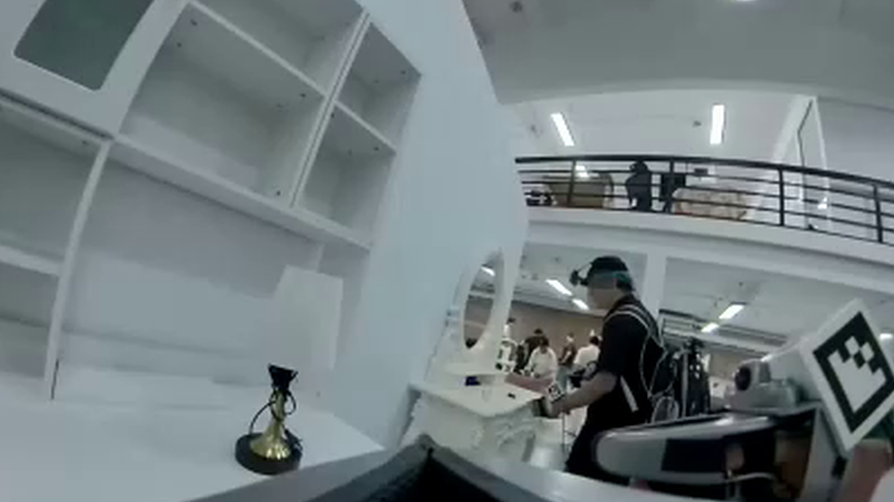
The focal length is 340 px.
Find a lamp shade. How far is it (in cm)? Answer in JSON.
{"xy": [301, 328], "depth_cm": 56.6}
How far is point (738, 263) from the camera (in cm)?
305.3
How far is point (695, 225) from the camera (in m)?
3.365
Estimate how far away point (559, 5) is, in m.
4.112
